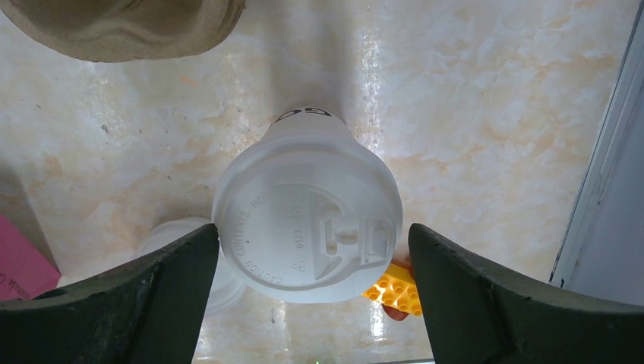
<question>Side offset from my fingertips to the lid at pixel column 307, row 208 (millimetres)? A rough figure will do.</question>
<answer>2 mm to the left.</answer>
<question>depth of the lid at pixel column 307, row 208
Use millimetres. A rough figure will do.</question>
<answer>136 mm, roughly.</answer>
